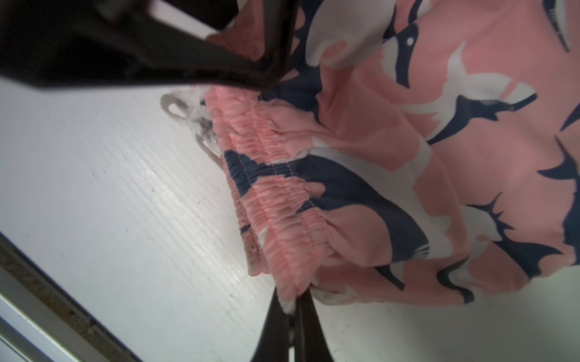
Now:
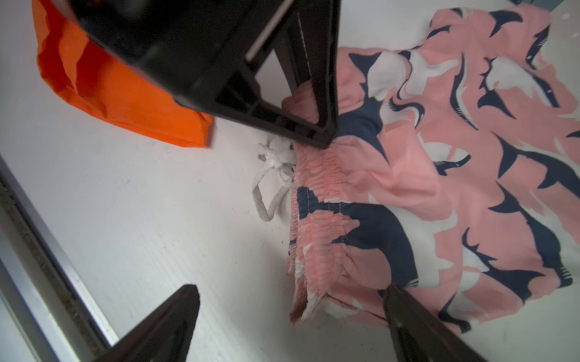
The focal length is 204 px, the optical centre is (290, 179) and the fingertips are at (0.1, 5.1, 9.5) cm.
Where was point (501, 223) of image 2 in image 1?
[543, 190]
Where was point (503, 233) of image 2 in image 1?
[538, 202]
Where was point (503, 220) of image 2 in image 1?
[547, 187]
